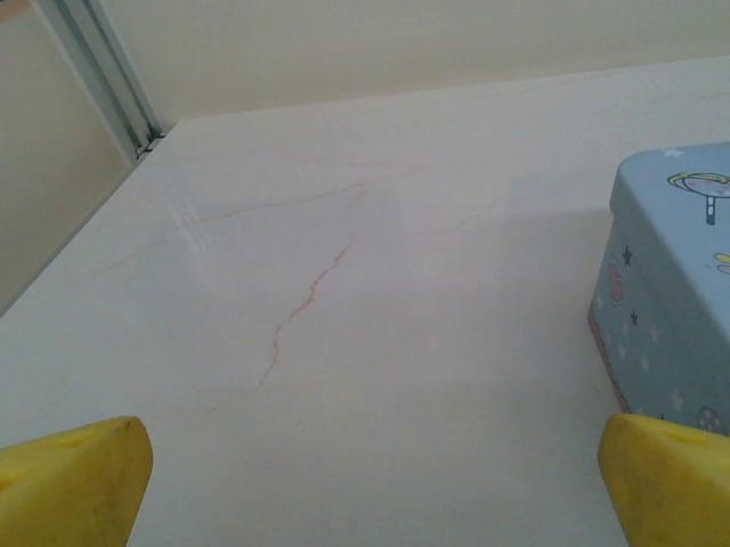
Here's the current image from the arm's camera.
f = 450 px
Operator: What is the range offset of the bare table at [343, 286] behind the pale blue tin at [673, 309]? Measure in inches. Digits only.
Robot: 4.8
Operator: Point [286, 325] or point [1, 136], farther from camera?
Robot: point [1, 136]
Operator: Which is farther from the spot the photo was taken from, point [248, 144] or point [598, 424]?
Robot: point [248, 144]
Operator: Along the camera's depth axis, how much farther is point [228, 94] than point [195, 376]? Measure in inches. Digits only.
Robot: 9.8
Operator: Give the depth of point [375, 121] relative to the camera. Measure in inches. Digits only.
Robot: 15.3
